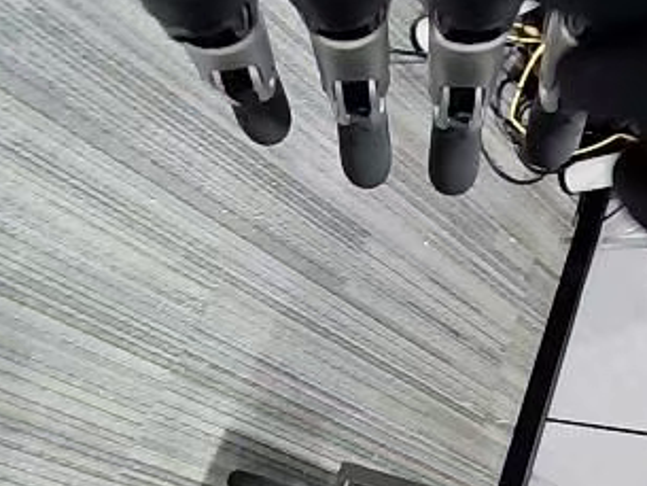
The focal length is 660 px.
The spot at pixel x=134, y=47 sits 28.0 inches from the camera.
The spot at pixel x=56, y=226 sits 26.4 inches from the camera.
The spot at pixel x=334, y=262 sits 33.1 inches from the camera.
The spot at pixel x=544, y=357 sits 39.1 inches from the camera.
The spot at pixel x=105, y=393 sits 27.1 inches from the camera.
The spot at pixel x=15, y=5 sits 25.9 inches from the camera.
